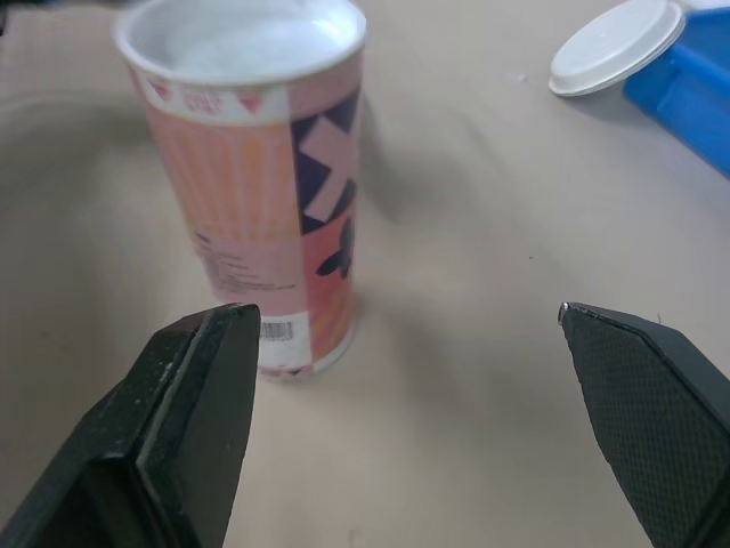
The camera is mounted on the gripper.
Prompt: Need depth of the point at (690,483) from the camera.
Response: About 62 mm

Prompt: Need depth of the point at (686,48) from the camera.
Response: About 325 mm

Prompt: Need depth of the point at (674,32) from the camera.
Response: About 331 mm

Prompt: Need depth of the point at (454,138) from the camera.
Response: About 332 mm

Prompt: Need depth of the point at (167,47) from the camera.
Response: About 124 mm

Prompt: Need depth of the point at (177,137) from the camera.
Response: About 120 mm

